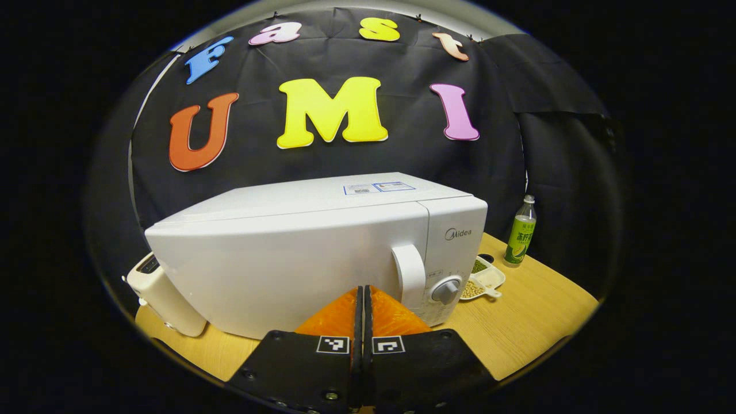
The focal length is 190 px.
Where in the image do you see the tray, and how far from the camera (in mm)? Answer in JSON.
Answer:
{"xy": [483, 279], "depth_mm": 313}

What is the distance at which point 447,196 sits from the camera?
167mm

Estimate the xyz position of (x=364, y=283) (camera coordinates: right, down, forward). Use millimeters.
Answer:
(-2, 73, 149)

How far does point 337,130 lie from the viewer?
50.1cm

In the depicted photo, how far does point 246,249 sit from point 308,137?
1.513ft

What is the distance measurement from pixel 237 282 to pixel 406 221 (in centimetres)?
16.6

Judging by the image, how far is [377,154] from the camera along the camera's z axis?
1.801ft

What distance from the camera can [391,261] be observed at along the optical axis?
145 mm

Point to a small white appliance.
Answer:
(164,296)

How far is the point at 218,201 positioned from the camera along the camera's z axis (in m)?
0.206

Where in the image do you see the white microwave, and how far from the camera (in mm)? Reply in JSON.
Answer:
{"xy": [299, 259], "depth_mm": 131}

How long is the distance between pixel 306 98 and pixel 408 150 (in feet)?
1.264

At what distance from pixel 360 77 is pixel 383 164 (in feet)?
1.212

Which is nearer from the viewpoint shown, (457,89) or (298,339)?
(298,339)

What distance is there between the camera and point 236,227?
0.118 metres

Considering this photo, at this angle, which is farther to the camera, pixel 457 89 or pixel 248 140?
pixel 457 89

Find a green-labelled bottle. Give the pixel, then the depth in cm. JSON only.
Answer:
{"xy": [520, 233], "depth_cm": 30.3}

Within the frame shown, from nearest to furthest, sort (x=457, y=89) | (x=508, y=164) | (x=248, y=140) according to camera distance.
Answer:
(x=248, y=140)
(x=457, y=89)
(x=508, y=164)

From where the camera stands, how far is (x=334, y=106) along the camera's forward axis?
0.480 metres

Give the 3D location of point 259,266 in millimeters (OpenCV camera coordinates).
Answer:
(-88, 53, 127)

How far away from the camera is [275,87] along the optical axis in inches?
15.91
